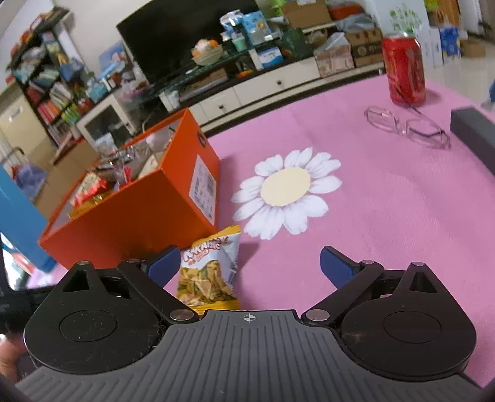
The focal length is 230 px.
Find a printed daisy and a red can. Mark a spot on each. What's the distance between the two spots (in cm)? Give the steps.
Printed daisy: pixel (286, 192), depth ~ 25.5 cm
Red can: pixel (404, 71), depth ~ 23.9 cm
Offset in the image plane ~ 24.7 cm
Depth offset = 25.5 - 23.9 = 1.6 cm
Distance = sqrt(offset in the image plane**2 + depth offset**2) = sqrt(24.7**2 + 1.6**2) = 24.8 cm
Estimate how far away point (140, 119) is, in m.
1.553
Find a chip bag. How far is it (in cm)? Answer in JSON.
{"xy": [210, 272], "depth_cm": 17.8}
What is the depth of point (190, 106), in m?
1.382
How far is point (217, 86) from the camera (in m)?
1.360
